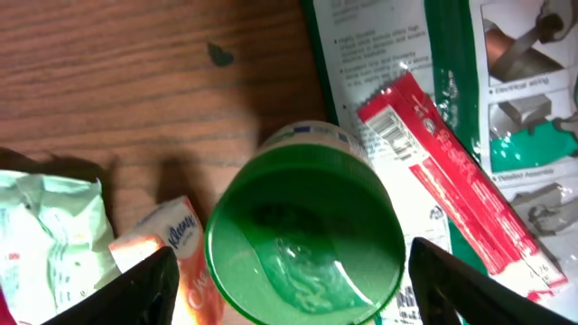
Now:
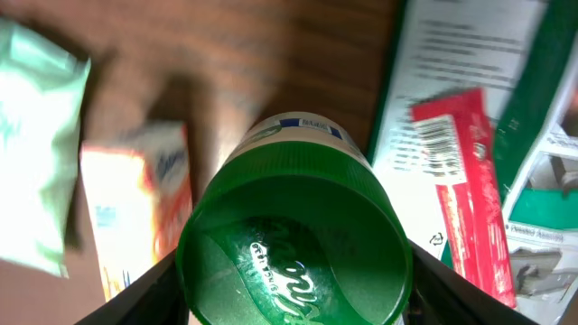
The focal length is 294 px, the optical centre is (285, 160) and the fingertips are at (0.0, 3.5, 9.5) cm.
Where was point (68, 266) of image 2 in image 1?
out of view
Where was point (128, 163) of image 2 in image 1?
[145, 247]
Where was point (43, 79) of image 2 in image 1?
[72, 209]
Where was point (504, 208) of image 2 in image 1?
[483, 164]
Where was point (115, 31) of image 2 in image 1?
[110, 143]
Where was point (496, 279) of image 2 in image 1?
[505, 230]
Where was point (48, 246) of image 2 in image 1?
out of view
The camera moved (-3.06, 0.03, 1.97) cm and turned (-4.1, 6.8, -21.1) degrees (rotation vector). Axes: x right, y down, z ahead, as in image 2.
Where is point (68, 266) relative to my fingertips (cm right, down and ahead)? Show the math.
In image 1: out of view, so can't triangulate
Estimated depth ~ 18.6 cm
Right of the camera ~ -14.0 cm
Down from the camera ~ 6.8 cm
Offset = (right, down, depth) - fingertips = (-14.0, 6.8, 18.6) - (0.0, 3.5, 9.5) = (-14.0, 3.3, 9.1) cm
Would the fingertips close on that exact spot? no
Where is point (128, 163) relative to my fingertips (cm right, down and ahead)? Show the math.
In image 1: (145, 247)
Lens distortion: small
With the camera's turn undone = (145, 247) rotated by (4.1, -6.8, 21.1) degrees = (82, 165)
Shift in x = 82 - 128 = -46 px
Pixels from centre = 82 - 285 = -203 px
Depth = (focal length * move right - pixels from centre * move ahead) / shift = (294 * (-3.06) - (-203) * 1.97) / (-46) = (-899.64 - (-399.91)) / (-46) = -499.73 / (-46) = 10.9 cm
Right of the camera = (x - centre x) * depth / focal length = (128 - 285) * 10.9 / 294 = -5.8 cm
Down from the camera = (y - centre y) * depth / focal length = (163 - 160) * 10.9 / 294 = 0.1 cm
Offset = (right, down, depth) - fingertips = (-5.8, 0.1, 10.9) - (0.0, 3.5, 9.5) = (-5.8, -3.4, 1.4) cm
Would the fingertips close on that exact spot? no
